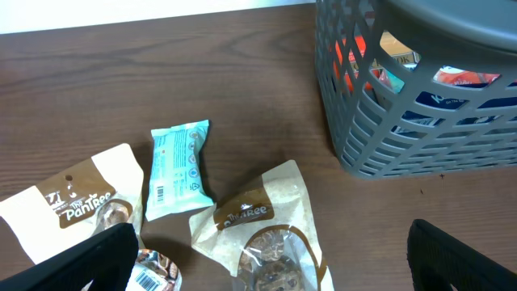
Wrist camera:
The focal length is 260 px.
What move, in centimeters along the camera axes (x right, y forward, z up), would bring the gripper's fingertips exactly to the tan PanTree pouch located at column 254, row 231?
-0.6, 18.8, -5.9
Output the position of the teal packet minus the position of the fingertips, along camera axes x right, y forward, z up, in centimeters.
-9.9, 22.7, -2.9
